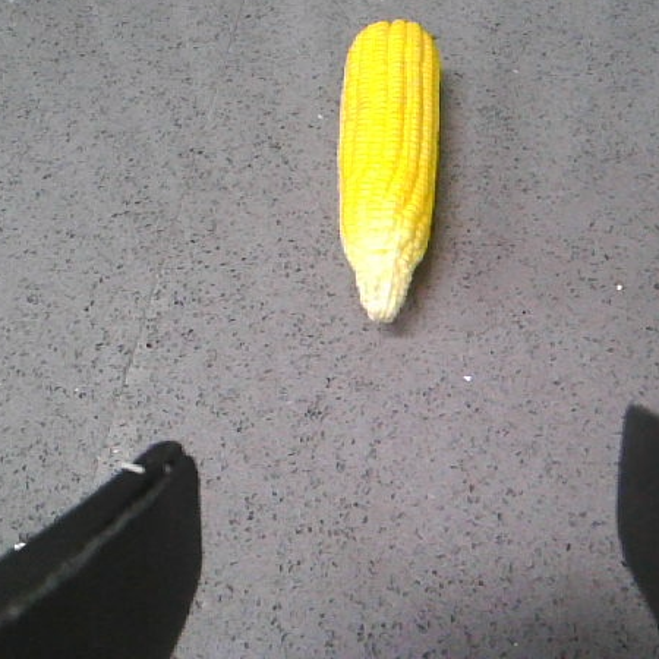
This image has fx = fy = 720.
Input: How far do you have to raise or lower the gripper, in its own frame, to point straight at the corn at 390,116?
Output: Shift 28 millimeters up.
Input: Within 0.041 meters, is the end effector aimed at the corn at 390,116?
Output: yes
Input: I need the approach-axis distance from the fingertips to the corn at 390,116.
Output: 254 millimeters more.
